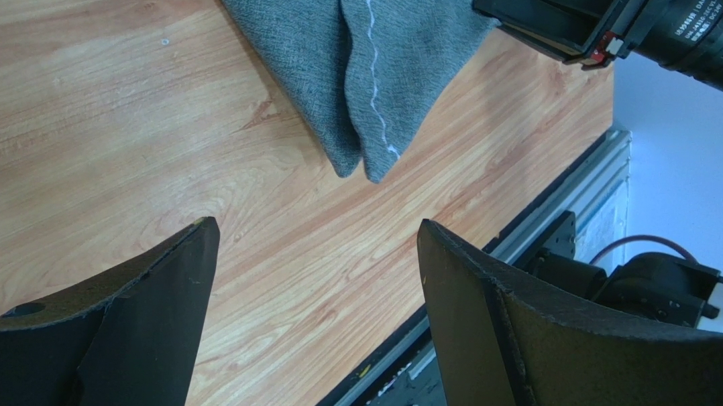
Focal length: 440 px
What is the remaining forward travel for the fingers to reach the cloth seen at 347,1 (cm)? Around 15.1 cm forward.
